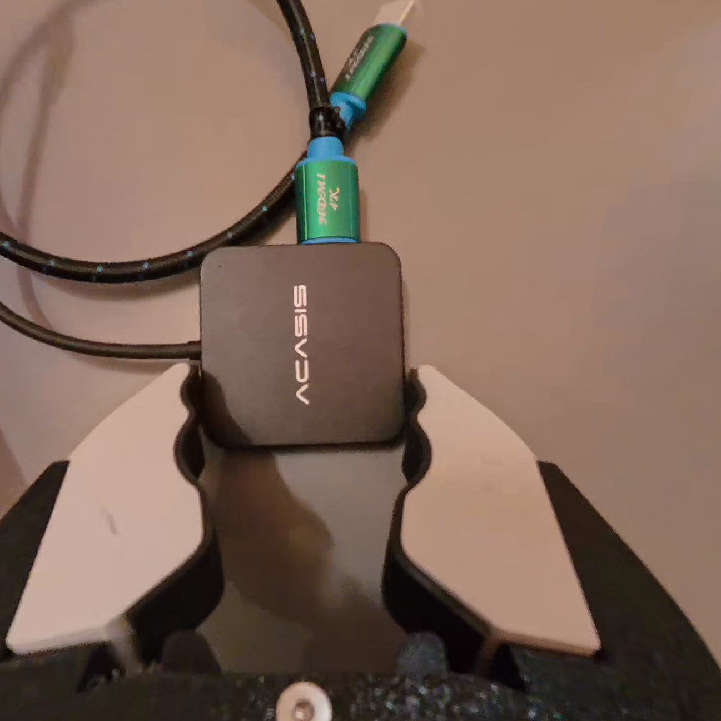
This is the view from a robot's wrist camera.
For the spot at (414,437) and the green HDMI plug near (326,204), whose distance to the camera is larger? the green HDMI plug near (326,204)
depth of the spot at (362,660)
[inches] ~5.1 inches
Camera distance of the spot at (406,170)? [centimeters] ~16.3 centimeters
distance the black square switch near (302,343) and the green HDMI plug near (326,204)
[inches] ~1.7 inches
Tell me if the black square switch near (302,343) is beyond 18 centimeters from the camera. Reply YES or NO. NO
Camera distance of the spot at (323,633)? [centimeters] ~13.0 centimeters
